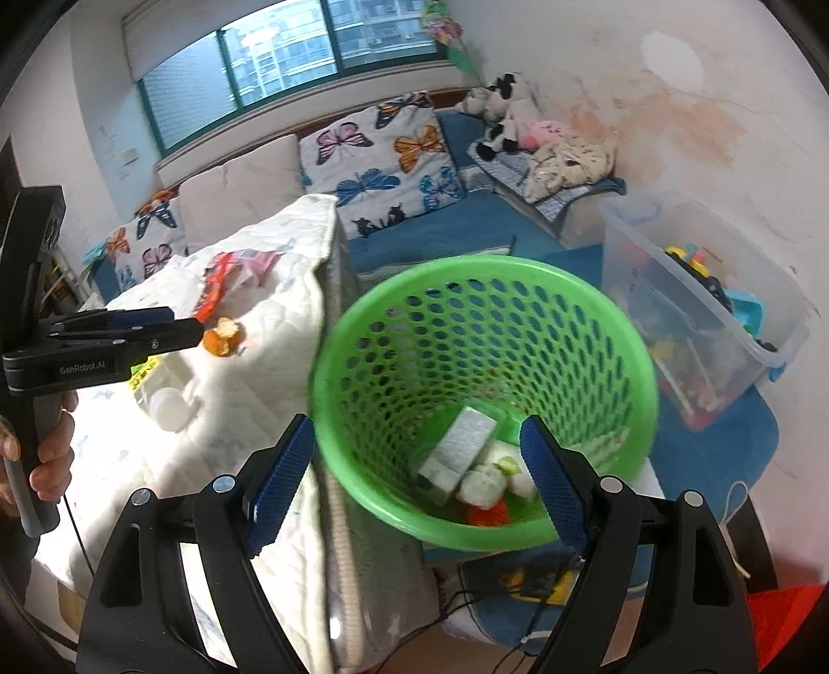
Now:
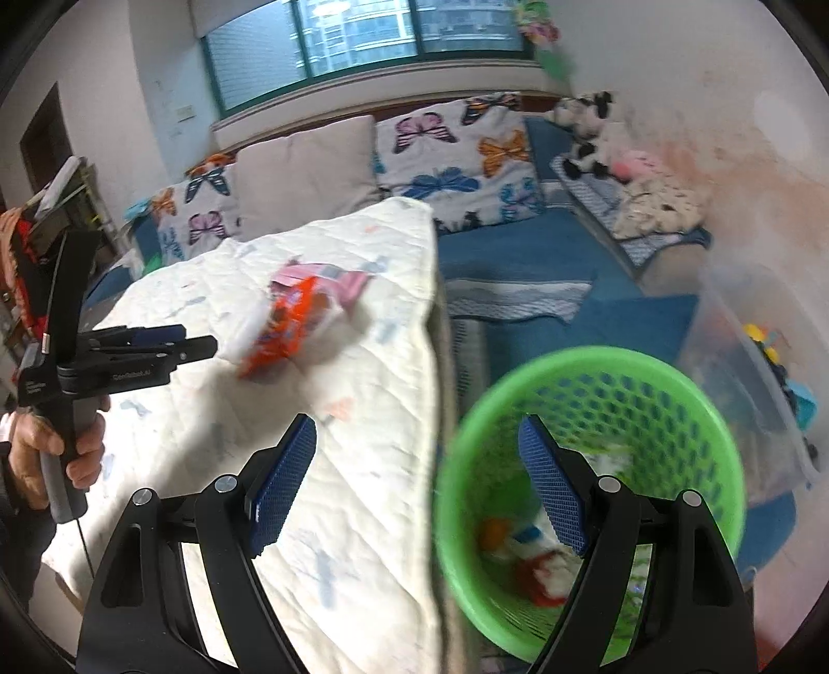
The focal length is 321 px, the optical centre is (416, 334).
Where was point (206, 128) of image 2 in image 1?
[150, 168]
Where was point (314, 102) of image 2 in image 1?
[246, 131]
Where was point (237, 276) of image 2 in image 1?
[182, 280]
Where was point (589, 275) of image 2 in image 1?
[509, 240]
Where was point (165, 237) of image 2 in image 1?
[122, 275]
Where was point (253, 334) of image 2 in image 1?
[191, 307]
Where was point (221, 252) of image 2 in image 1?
[169, 267]
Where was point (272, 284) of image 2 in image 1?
[205, 271]
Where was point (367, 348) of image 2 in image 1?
[273, 299]
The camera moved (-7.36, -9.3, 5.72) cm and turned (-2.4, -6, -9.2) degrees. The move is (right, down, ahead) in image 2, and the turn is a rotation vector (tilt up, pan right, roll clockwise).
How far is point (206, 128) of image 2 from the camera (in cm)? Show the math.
In image 1: (150, 168)
Lens distortion: too large to triangulate
Depth: about 136.0 cm
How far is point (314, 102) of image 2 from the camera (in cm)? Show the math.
In image 1: (246, 131)
Lens distortion: too large to triangulate
Depth: about 140.7 cm
